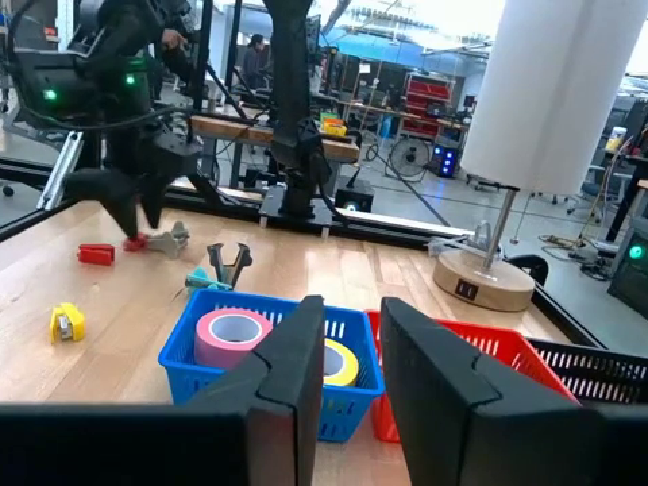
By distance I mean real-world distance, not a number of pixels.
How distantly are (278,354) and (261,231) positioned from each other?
649 millimetres

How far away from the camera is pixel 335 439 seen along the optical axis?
1.031 ft

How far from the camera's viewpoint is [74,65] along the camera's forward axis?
44.1 centimetres

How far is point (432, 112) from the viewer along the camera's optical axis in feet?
13.93

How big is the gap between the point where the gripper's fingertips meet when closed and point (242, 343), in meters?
0.24

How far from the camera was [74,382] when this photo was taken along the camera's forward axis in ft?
1.06

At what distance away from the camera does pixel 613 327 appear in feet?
9.14

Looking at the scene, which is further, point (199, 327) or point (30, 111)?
point (30, 111)

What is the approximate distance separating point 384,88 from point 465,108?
82.0 cm

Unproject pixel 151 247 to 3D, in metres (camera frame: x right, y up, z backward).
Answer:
(-0.225, -0.006, -0.567)

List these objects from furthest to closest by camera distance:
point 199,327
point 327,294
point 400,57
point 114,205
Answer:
point 400,57, point 327,294, point 114,205, point 199,327

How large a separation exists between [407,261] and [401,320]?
63.4 cm

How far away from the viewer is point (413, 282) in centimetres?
63.1

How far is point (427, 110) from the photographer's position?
4.24 meters

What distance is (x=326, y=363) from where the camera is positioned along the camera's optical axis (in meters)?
0.33

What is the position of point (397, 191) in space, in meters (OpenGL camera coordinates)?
(0.650, 0.460, -3.907)

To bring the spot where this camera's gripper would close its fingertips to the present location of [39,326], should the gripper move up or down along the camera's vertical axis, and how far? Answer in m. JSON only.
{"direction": "down", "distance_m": 0.054}

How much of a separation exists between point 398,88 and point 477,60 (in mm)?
774

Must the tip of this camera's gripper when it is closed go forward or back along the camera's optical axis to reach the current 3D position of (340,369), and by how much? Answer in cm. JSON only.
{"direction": "forward", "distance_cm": 20.9}

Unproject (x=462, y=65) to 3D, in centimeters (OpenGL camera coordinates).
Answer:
(129.9, 166.8, -413.6)

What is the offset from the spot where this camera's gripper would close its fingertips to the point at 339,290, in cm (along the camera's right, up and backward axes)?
(1.2, -4.2, -45.1)

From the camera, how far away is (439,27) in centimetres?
398.7

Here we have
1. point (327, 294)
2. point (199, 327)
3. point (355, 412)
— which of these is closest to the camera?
point (355, 412)

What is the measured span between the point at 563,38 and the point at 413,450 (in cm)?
55.2

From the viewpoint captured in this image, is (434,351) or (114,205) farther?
(114,205)

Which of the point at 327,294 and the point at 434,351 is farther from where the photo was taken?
the point at 327,294

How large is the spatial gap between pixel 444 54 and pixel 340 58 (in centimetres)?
97.8
